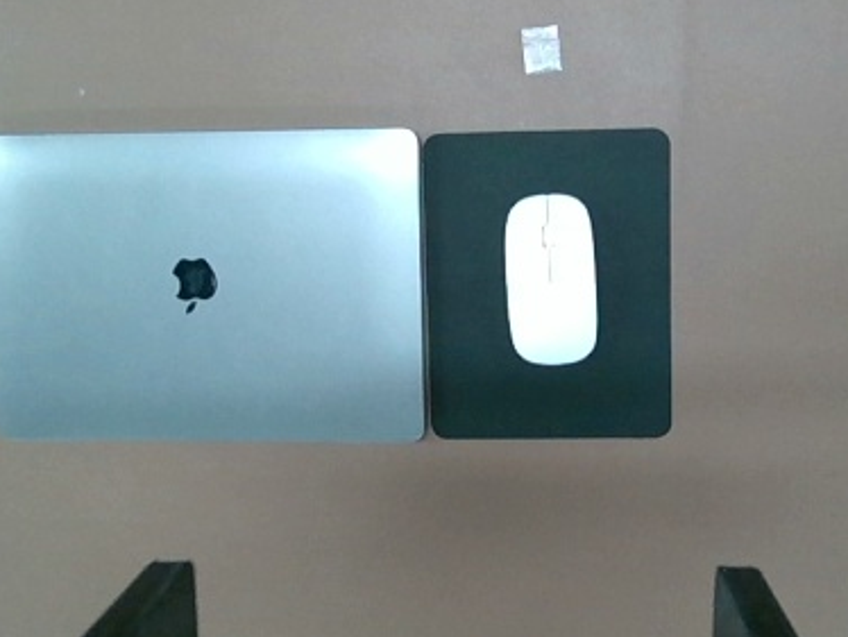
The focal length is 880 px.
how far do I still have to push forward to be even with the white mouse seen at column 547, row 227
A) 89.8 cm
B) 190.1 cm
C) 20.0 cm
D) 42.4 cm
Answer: D
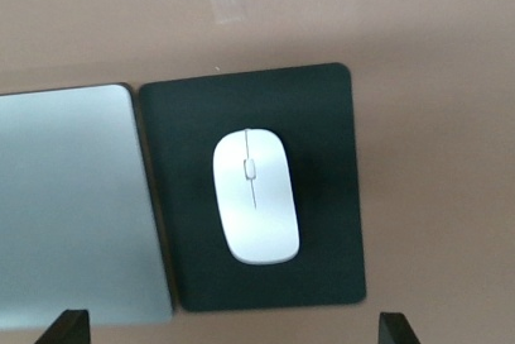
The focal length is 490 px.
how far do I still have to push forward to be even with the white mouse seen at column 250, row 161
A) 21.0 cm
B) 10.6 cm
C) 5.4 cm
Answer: A
